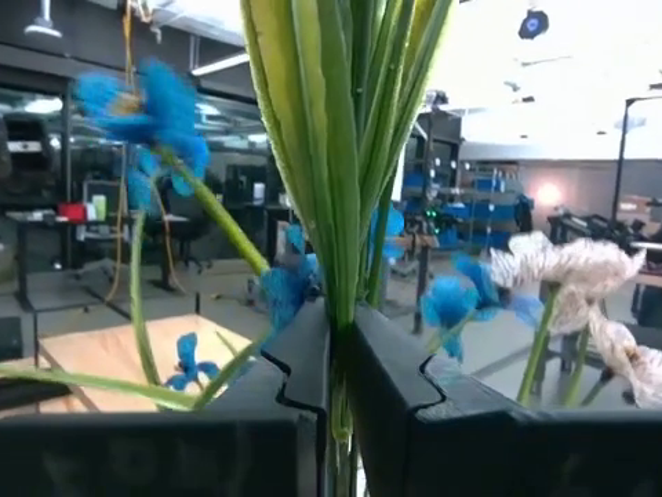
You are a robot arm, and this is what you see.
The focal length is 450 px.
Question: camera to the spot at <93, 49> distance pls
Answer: 446.0 cm

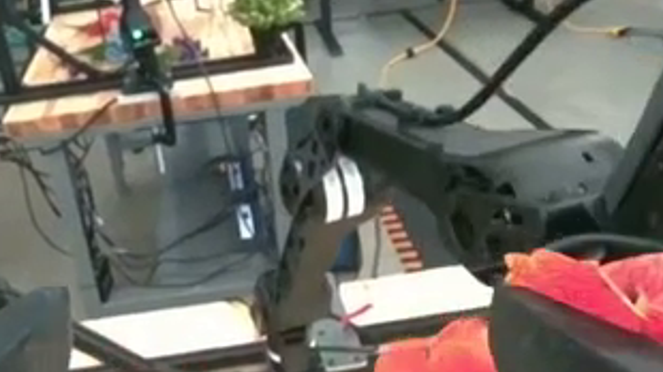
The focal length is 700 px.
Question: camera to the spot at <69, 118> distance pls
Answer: 163.3 cm

